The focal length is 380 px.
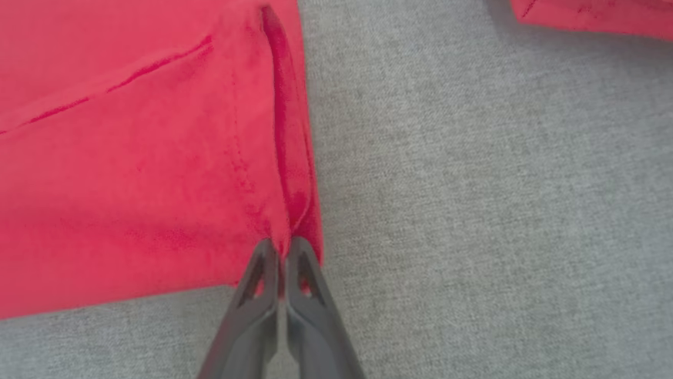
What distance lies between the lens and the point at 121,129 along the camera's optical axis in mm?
139

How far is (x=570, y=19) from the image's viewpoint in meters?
0.129

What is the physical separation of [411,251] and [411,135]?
4.0 cm

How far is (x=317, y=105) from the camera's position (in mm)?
141

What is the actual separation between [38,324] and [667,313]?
0.214 m

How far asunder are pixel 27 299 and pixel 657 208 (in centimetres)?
22.1

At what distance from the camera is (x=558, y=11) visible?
129mm

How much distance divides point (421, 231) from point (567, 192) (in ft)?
0.161

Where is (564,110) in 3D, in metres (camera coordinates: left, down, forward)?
(-0.077, -0.026, 0.140)

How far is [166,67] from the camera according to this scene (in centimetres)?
14.4

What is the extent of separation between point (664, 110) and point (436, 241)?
0.090m

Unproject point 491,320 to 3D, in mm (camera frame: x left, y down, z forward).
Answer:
(-49, 42, 121)

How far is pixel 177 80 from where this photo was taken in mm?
143

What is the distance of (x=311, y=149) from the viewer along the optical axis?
5.27 inches

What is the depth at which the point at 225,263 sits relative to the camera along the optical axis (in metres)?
0.125

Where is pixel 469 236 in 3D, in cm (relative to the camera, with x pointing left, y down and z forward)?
(-4.3, 1.5, 12.8)

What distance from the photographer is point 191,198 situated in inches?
5.07

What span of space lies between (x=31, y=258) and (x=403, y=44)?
159mm
